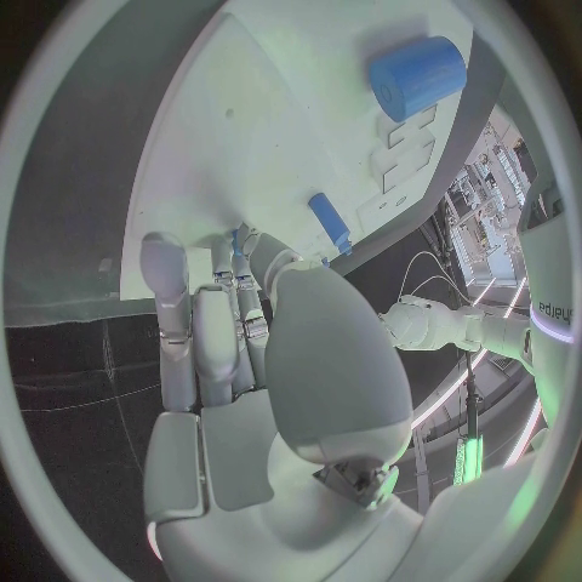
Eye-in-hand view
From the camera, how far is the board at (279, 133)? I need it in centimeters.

8.0 centimeters

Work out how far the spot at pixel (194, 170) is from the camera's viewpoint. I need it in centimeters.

7.5 centimeters

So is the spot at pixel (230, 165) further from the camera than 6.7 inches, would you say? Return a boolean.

false

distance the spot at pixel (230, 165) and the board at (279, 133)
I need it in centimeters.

3.3 centimeters

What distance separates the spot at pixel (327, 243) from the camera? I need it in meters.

0.271 meters

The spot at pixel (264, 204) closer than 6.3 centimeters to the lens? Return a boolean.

false

